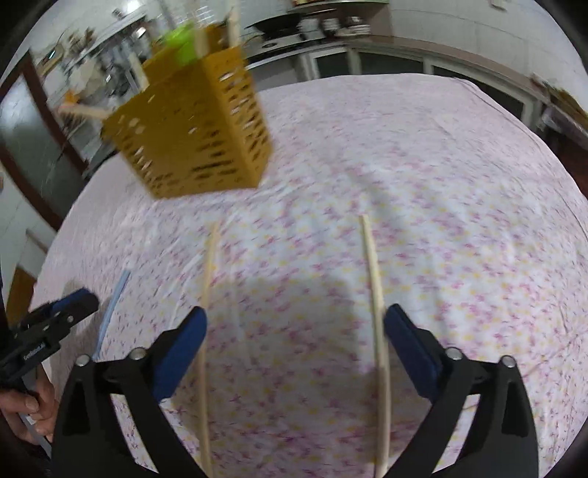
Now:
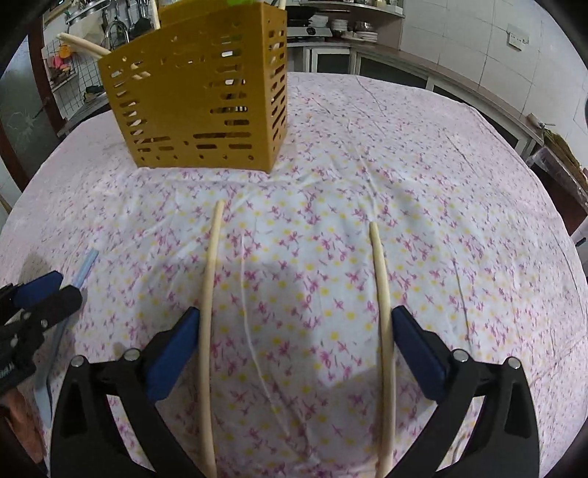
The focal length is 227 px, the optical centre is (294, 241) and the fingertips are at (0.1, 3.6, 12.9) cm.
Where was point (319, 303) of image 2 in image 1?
[289, 292]
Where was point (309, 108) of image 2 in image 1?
[293, 121]
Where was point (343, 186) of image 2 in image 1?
[316, 189]
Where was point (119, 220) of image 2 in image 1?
[144, 245]
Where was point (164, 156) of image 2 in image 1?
[173, 189]
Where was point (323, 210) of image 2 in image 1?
[296, 214]
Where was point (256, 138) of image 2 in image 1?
[238, 163]
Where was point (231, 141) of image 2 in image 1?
[219, 169]
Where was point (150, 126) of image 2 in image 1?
[156, 167]
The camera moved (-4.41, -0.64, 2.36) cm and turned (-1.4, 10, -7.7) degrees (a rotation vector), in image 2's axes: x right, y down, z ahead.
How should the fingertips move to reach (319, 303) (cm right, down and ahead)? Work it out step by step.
Match in image 1: (289, 292)
Lens distortion: small
Without the rotation = (289, 292) rotated by (1.4, -10, 7.7) degrees = (242, 283)
Shift in x = 242 - 319 = -77 px
Pixels from centre = 242 - 294 = -52 px
Depth = (focal length · move right - pixels from centre · move ahead) / shift = (227 · (-4.41) - (-52) · 2.36) / (-77) = (-1001.07 - (-122.72)) / (-77) = -878.35 / (-77) = 11.4 cm
Right of the camera = (x - centre x) · depth / focal length = (319 - 294) · 11.4 / 227 = 1.3 cm
Down from the camera = (y - centre y) · depth / focal length = (303 - 241) · 11.4 / 227 = 3.1 cm
Offset = (right, down, depth) - fingertips = (1.3, 3.1, 11.4) - (0.1, 3.6, 12.9) = (1.2, -0.5, -1.5) cm
Between the fingers? yes
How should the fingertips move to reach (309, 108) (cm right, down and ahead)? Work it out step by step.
Match in image 1: (293, 121)
Lens distortion: large, but it mostly cancels out here
Without the rotation = (293, 121) rotated by (1.4, -10, 7.7) degrees = (270, 111)
Shift in x = 270 - 309 = -39 px
Pixels from centre = 270 - 294 = -24 px
Depth = (focal length · move right - pixels from centre · move ahead) / shift = (227 · (-4.41) - (-24) · 2.36) / (-39) = (-1001.07 - (-56.64)) / (-39) = -944.43 / (-39) = 24.2 cm
Right of the camera ≈ 1.9 cm
Down from the camera ≈ -16.3 cm
Offset = (right, down, depth) - fingertips = (1.9, -16.3, 24.2) - (0.1, 3.6, 12.9) = (1.8, -19.9, 11.3) cm
Between the fingers? no
